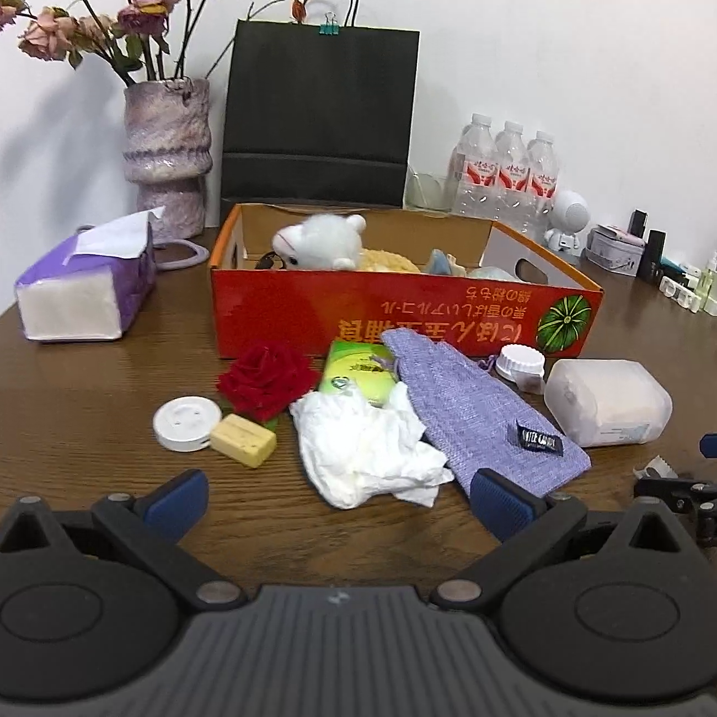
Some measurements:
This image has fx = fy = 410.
**Question:** Viewed in portrait after an anticlockwise quarter-turn, does the purple woven pouch lie toward the top or bottom?
**Answer:** top

**Question:** Of the two ends of the x-interval covering the yellow block @ (244, 440) and the purple tissue pack, which, left or right, is set by the purple tissue pack?
**Answer:** left

**Question:** If the photo is revealed on screen with an upward wipe, which of the purple tissue pack or the round white disc shows up first?
**Answer:** the round white disc

**Question:** If you average the pixel positions of the purple tissue pack and the white plush toy, is the result to the left or right of the purple tissue pack?
**Answer:** right

**Question:** Measuring x from the photo's centre, increasing to the left, is the round white disc's horizontal error negative or positive?
**Answer:** positive

**Question:** In the picture, if the green packet @ (359, 373) slid a little to the right, would the sideways gap between the green packet @ (359, 373) and the round white disc widen?
**Answer:** yes

